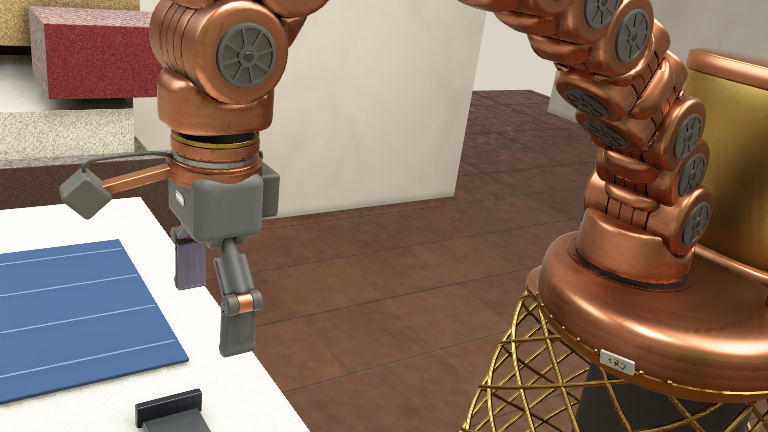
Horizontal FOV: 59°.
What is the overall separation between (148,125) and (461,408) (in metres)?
1.53

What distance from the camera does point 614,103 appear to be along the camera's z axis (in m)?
0.74

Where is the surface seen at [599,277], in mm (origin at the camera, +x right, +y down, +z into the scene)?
(296, 84, 937)

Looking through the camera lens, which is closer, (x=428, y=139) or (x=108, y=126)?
(x=108, y=126)

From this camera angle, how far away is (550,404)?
2.03m

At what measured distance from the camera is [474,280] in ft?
8.89

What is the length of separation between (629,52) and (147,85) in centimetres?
128.4

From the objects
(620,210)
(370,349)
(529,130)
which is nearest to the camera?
(620,210)

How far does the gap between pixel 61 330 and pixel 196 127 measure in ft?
1.70

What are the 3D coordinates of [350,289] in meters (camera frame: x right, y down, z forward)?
(-0.123, 0.271, 2.518)

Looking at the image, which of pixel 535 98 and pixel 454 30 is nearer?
pixel 454 30

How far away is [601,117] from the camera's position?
0.78 meters

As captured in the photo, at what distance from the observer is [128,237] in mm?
1117

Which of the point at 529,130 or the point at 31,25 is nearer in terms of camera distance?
the point at 31,25

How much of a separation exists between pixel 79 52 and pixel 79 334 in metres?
0.93

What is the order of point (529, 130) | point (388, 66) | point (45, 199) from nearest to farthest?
point (45, 199)
point (388, 66)
point (529, 130)

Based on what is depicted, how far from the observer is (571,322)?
911 mm

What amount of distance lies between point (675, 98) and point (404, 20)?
2.28 meters

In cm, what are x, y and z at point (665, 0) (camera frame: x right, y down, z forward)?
(193.0, -147.8, 468.6)

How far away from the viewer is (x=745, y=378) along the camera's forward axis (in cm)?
83.2

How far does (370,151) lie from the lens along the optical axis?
3.15 metres

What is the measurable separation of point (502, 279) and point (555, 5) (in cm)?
221.3

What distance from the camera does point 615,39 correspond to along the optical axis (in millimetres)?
675
